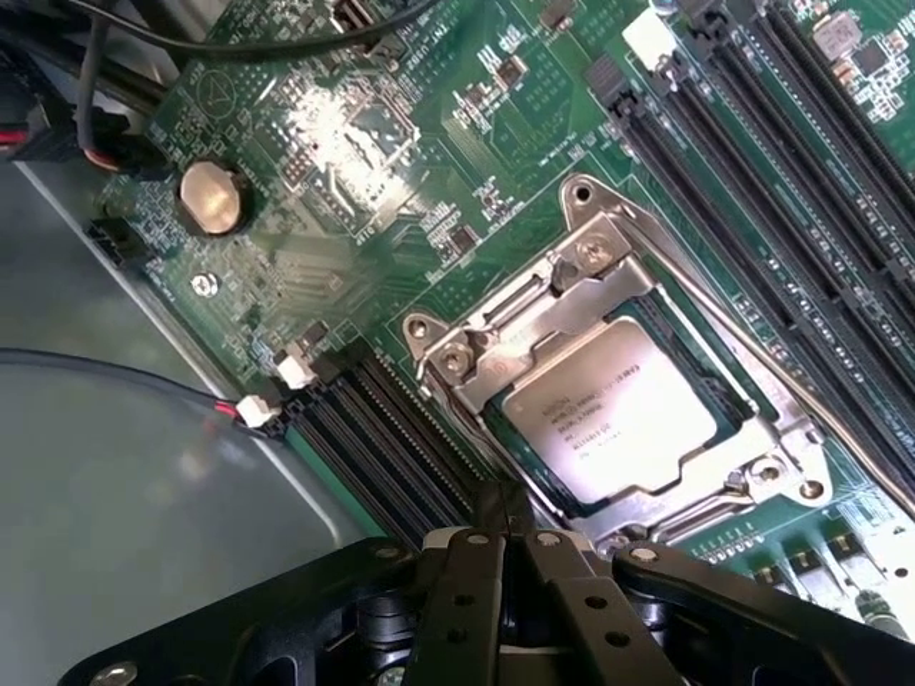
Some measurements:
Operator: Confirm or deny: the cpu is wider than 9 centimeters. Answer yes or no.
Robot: No
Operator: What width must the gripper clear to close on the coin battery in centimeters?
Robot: Edge to edge, the coin battery spans 2.1 centimeters.
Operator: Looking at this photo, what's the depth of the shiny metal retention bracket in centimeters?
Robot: The estimated depth of the shiny metal retention bracket from the camera is 13.9 centimeters.
